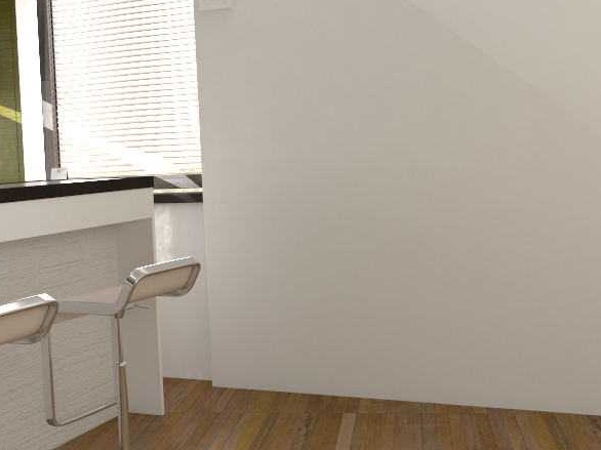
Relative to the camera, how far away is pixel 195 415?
14.1 feet

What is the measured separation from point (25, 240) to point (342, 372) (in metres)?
1.71

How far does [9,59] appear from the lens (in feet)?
17.3

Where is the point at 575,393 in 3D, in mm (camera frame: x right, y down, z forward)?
(1206, 735, 4149)

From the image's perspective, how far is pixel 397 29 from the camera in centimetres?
428

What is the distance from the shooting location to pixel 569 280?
13.5 ft

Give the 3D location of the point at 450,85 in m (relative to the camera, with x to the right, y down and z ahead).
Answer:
(0.69, -0.64, 4.22)

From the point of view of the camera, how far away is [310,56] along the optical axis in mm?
4454

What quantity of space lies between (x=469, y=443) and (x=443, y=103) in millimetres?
1511

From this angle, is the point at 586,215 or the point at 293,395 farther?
the point at 293,395

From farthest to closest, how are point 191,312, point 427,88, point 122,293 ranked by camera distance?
1. point 191,312
2. point 427,88
3. point 122,293

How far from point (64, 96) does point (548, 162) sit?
2.87 meters

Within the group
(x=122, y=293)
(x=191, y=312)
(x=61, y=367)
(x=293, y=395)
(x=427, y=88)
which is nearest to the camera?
(x=122, y=293)

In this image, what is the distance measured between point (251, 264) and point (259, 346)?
1.39 ft

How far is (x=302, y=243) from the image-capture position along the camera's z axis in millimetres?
4565

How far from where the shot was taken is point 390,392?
4468 millimetres

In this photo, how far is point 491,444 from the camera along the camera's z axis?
3782 millimetres

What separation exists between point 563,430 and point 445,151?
131 cm

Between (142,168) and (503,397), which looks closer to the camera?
(503,397)

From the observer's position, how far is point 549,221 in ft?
13.5

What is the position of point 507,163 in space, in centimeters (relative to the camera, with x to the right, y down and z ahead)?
(93, -28, 416)

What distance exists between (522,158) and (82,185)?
1943 mm

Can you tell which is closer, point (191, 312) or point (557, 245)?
point (557, 245)
